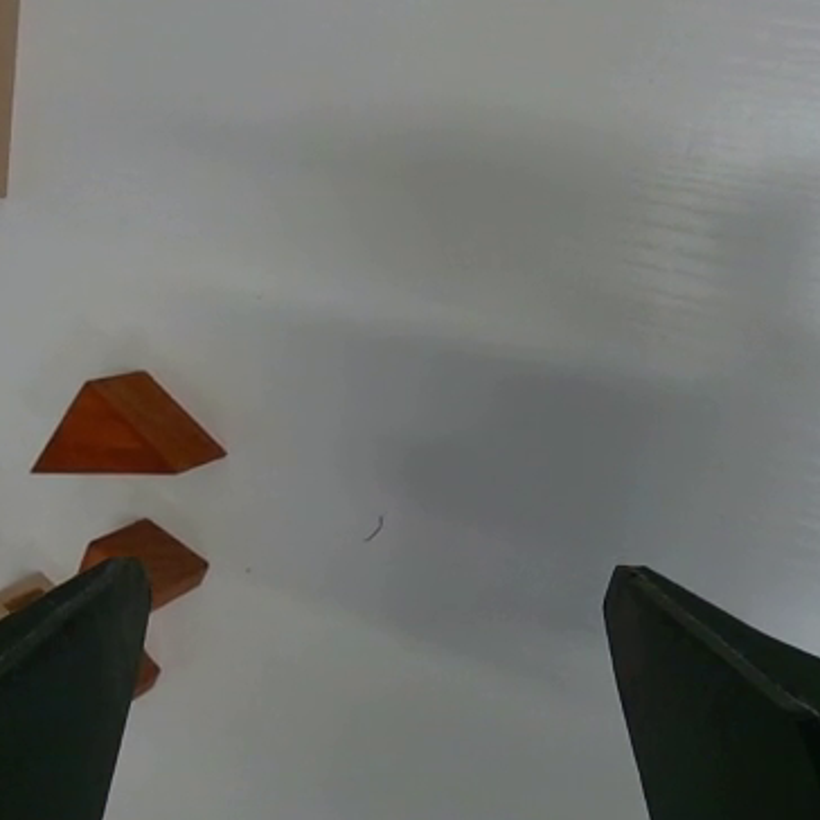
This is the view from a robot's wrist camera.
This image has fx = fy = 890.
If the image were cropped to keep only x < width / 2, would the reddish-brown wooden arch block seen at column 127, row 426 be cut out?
No
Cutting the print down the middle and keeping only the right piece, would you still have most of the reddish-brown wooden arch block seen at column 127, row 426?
No
